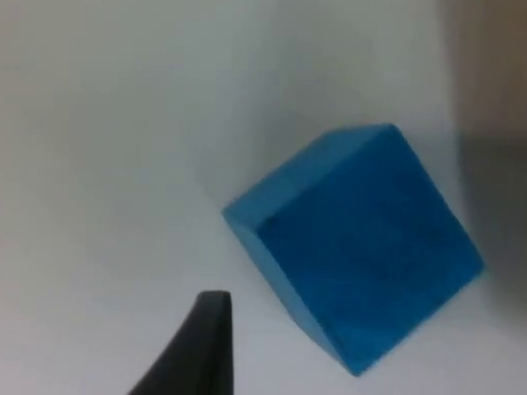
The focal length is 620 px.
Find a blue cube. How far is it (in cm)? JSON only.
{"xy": [359, 242], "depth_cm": 16.7}
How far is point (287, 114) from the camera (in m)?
0.214
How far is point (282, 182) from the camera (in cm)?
19.0
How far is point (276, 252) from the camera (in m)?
0.162
